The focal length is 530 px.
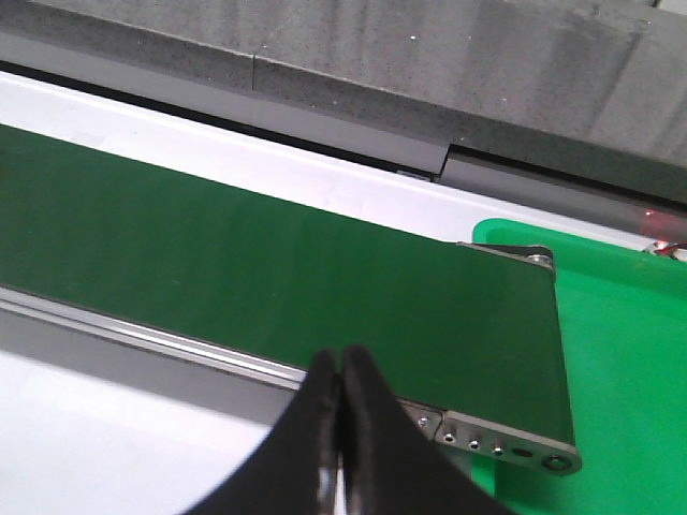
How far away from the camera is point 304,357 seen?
31.2 cm

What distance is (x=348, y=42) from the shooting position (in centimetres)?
60.7

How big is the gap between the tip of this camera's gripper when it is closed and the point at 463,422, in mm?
202

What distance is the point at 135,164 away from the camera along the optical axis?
41.7cm

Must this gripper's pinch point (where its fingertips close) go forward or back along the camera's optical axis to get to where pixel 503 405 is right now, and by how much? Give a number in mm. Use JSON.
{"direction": "forward", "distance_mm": 191}

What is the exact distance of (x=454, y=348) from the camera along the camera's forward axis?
334 mm

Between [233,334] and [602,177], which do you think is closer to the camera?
[233,334]

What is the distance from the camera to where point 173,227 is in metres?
0.373

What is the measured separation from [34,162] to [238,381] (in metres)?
0.225

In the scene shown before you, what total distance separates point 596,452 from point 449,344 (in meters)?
0.139

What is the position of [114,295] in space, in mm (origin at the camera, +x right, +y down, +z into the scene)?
(-136, 31, 322)

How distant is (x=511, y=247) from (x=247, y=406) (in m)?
0.237

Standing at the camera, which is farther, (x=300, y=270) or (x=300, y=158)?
(x=300, y=158)

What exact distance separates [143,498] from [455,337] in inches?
8.19

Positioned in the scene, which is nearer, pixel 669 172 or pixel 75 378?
pixel 75 378

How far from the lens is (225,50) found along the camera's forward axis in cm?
54.1

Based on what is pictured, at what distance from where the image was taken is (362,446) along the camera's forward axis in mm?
77

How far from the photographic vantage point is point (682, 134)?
1.861ft

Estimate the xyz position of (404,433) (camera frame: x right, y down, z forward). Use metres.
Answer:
(0.009, 0.028, 0.078)

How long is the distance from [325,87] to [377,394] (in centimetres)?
48.9

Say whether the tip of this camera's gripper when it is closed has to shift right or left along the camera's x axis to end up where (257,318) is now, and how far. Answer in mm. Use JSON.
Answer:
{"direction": "left", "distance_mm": 54}

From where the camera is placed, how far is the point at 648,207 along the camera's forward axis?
567 mm

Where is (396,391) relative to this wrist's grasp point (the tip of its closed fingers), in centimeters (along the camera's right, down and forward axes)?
(3.0, 5.2, 18.8)

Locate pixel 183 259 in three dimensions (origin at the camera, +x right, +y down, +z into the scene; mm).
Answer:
(-105, 9, 353)

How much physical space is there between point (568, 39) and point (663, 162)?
31.7 centimetres

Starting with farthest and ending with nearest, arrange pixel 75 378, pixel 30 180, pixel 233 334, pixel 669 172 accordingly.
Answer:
1. pixel 669 172
2. pixel 30 180
3. pixel 75 378
4. pixel 233 334

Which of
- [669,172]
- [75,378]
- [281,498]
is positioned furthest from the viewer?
[669,172]
